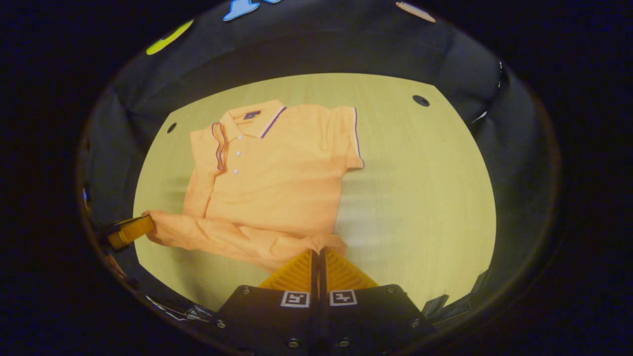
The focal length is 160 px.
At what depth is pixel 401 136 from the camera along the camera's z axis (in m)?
0.296

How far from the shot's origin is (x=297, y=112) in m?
0.347

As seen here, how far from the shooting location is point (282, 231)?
23.4cm

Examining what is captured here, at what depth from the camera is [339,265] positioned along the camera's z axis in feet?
0.364

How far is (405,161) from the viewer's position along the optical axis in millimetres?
270

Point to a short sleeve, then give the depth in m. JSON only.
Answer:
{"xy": [350, 138], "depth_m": 0.296}

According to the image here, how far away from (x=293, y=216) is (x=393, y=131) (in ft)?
0.934

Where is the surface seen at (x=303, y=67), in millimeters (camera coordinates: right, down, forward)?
(-46, -440, 406)

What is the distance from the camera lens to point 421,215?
0.225 meters

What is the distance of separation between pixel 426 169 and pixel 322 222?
229 millimetres

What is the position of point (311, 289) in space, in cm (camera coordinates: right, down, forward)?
(-0.3, 7.8, 7.9)

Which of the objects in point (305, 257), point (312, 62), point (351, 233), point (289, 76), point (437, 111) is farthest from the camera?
point (289, 76)

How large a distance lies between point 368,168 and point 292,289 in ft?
0.796

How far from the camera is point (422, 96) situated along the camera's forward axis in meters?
0.356

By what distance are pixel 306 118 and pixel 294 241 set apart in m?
0.289

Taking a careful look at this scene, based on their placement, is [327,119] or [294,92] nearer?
[327,119]

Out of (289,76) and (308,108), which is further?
(289,76)

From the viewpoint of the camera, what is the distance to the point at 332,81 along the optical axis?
40.3 cm
